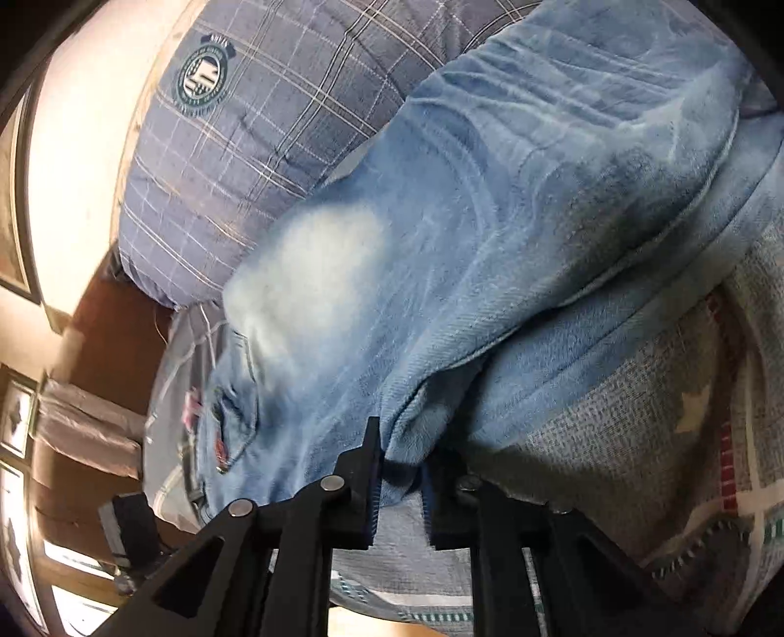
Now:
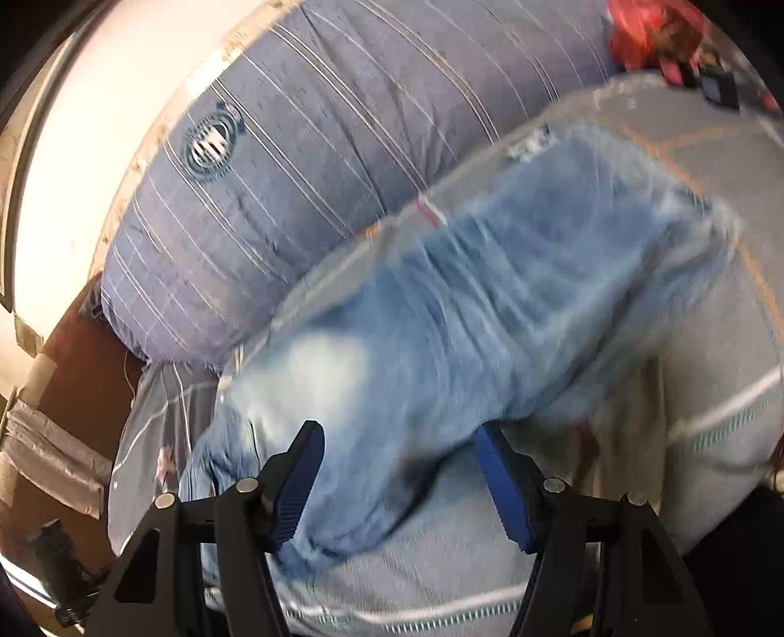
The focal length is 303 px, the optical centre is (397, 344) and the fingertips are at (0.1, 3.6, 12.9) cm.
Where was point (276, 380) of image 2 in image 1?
[270, 280]
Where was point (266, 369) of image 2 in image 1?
[258, 268]
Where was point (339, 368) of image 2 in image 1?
[345, 247]
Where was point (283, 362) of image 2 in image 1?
[276, 256]
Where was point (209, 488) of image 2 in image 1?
[217, 428]
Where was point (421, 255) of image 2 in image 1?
[435, 81]
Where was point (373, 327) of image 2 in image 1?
[385, 184]
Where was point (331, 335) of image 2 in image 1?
[333, 209]
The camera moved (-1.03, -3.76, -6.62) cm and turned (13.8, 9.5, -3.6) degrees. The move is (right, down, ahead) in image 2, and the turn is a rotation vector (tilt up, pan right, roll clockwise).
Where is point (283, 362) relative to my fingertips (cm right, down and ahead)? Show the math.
In image 1: (276, 256)
Lens distortion: small
With the camera's turn undone = (276, 256) rotated by (-13.8, -9.5, 3.6) degrees = (224, 318)
Disparity in x = 224 − 283 = -59 px
Pixels from centre = 224 − 397 = -173 px
Depth = (focal length × move right − pixels from centre × move ahead) / disparity = (303 × (-1.03) − (-173) × (-6.62)) / (-59) = (-312.09 − 1145.26) / (-59) = -1457.35 / (-59) = 24.7 cm
Right of the camera ≈ -9.7 cm
Down from the camera ≈ 1.6 cm
From the fingertips = (right, down, depth) − fingertips = (-9.7, 1.6, 24.7) − (0.1, 3.6, 12.9) = (-9.8, -2.0, 11.8) cm
If I closed now, would that point be between the fingertips? no
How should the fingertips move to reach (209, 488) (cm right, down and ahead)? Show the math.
In image 1: (217, 428)
Lens distortion: too large to triangulate
Depth by eye ≈ 25.2 cm
Right of the camera ≈ -20.1 cm
Down from the camera ≈ 15.4 cm
From the fingertips = (right, down, depth) − fingertips = (-20.1, 15.4, 25.2) − (0.1, 3.6, 12.9) = (-20.2, 11.8, 12.3) cm
If I closed now, would that point be between the fingertips? no
